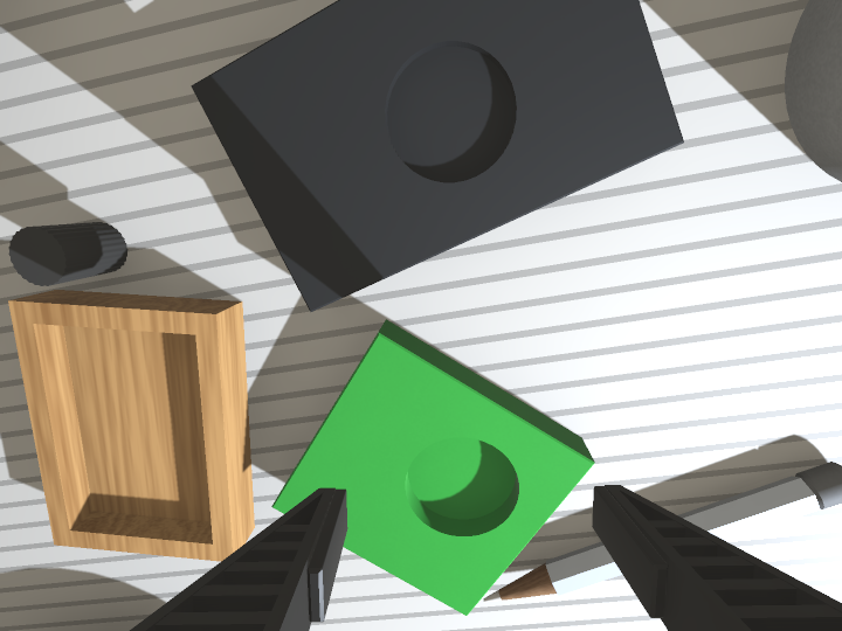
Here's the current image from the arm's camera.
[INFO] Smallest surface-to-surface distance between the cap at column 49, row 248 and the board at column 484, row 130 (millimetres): 49 millimetres
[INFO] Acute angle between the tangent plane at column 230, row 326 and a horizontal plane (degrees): 90°
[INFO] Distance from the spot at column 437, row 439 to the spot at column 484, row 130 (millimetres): 84 millimetres
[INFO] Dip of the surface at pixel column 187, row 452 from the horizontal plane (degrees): 0°
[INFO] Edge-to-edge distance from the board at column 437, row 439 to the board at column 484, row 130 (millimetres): 13 millimetres
